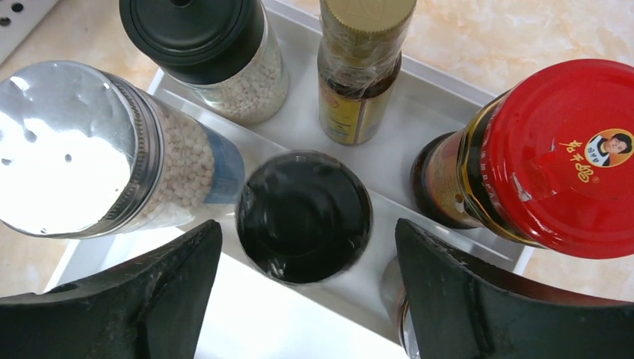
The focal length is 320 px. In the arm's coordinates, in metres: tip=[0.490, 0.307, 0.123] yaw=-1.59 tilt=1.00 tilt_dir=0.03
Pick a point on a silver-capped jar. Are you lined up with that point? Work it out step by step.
Silver-capped jar: pixel (115, 167)
Where the gripper would land if lowered vertically: (319, 225)
Error right in the image ~ -0.054 m
Error up in the image ~ 0.018 m
Image right, in the arm's axes = (cos(yaw), sin(yaw)) = (cos(-1.59), sin(-1.59)) = (-0.019, -1.000)
Image up, in the arm's axes = (-sin(yaw), cos(yaw)) = (1.000, -0.019)
Move = error right * image right + error up * image up = -0.054 * (-0.019, -1.000) + 0.018 * (1.000, -0.019) = (0.019, 0.054) m
Target = tip + move = (0.490, 0.307) + (0.019, 0.054) = (0.509, 0.361) m
Distance to move = sqrt(0.019**2 + 0.054**2) = 0.057 m
Lined up (within 0.02 m)? 0.057 >= 0.02, so no
